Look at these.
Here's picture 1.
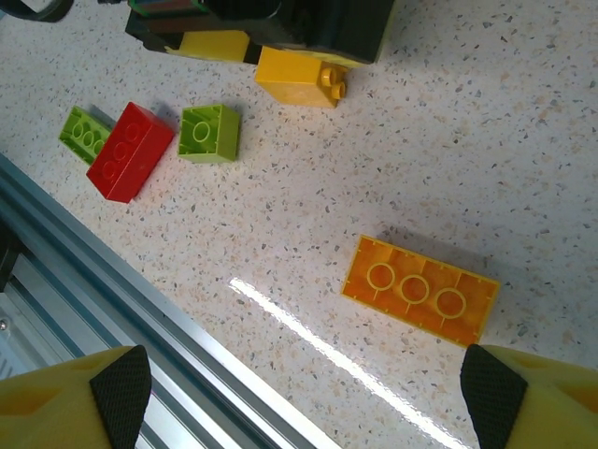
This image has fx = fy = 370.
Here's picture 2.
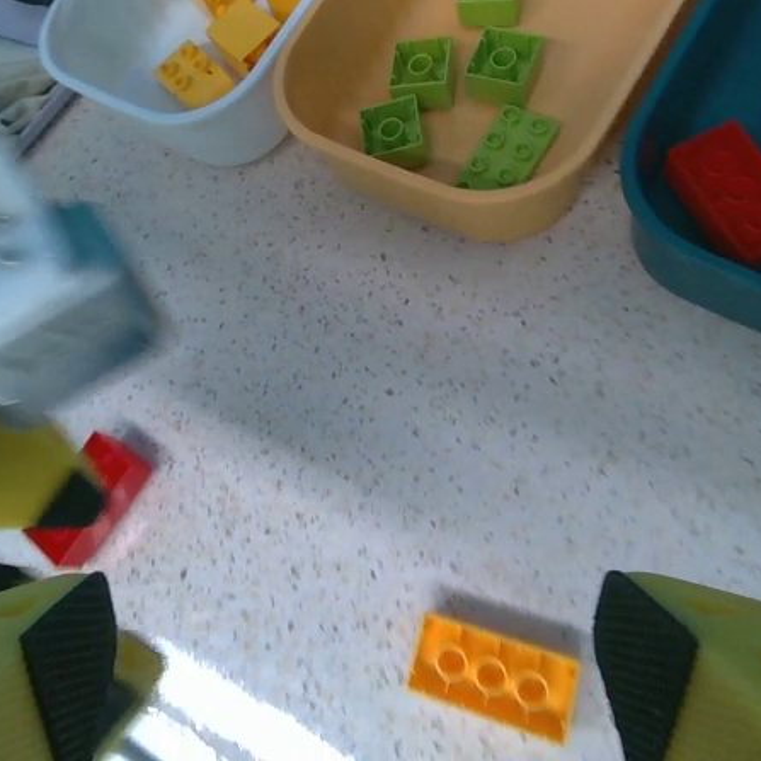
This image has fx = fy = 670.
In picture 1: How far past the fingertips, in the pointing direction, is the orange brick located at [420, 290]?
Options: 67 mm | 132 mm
67 mm
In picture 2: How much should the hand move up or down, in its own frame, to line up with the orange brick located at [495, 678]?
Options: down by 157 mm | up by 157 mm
down by 157 mm
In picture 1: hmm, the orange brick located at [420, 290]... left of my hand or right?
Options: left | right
right
